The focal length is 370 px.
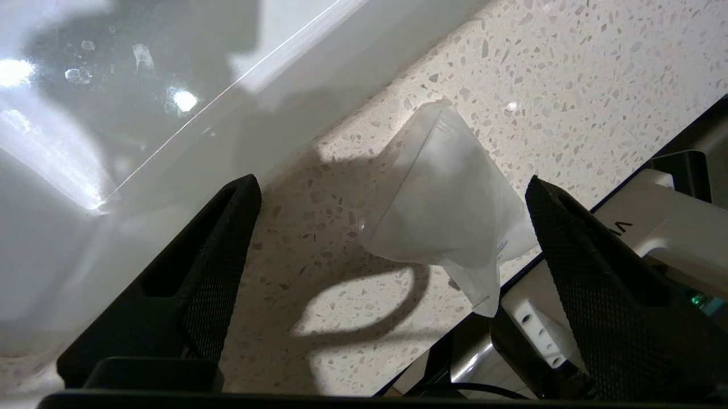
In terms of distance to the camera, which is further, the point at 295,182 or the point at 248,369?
the point at 248,369

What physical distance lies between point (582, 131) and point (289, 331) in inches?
6.59

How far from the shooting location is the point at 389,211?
153 mm

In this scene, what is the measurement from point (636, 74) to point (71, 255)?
301 millimetres

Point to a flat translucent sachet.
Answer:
(449, 205)

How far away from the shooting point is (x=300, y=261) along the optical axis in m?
0.15

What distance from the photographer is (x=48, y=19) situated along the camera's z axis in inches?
7.84

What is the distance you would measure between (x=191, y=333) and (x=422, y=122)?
10.8 centimetres

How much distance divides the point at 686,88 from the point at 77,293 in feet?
1.07

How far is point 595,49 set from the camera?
0.17m

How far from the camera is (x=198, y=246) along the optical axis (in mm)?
96

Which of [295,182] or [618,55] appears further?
[618,55]

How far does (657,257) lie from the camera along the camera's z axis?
1.021ft

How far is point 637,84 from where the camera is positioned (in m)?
0.18

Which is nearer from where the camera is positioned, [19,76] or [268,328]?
[268,328]

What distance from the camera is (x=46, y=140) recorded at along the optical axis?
209 mm

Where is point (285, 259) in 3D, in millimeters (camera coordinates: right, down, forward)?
(-30, 21, 148)

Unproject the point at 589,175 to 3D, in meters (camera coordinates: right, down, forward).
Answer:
(0.119, -0.017, 0.191)
